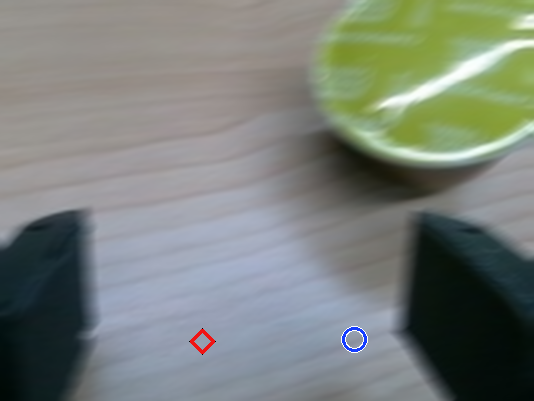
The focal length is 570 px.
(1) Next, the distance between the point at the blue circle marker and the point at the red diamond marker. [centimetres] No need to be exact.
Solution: 3 centimeters
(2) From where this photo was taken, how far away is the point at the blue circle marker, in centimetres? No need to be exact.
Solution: 13 centimeters
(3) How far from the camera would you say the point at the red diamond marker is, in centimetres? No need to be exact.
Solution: 12 centimeters
